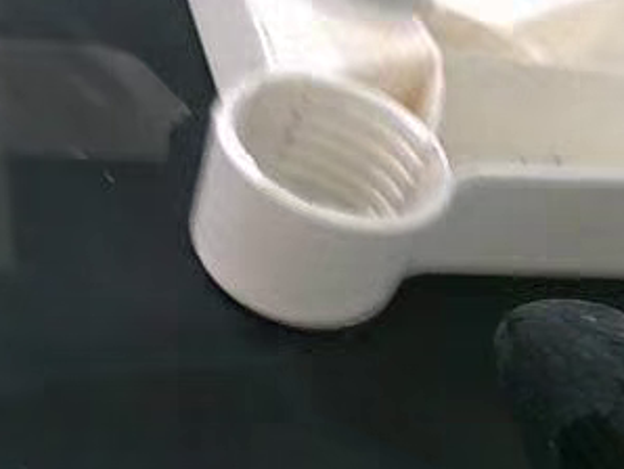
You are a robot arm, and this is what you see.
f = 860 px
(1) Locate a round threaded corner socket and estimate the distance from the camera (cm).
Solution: [325, 162], 24.0 centimeters
